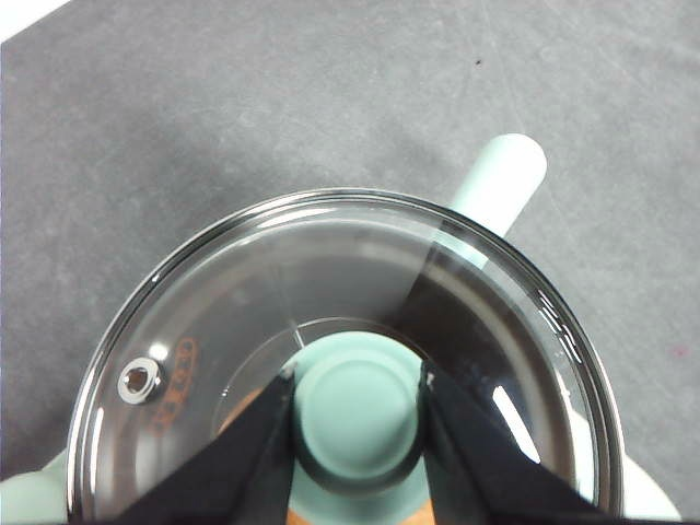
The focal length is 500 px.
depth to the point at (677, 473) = 296 millimetres
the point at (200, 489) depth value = 74 millimetres
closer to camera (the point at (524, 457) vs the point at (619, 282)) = the point at (524, 457)
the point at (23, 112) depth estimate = 376 millimetres
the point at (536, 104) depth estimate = 391 millimetres
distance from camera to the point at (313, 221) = 173 millimetres
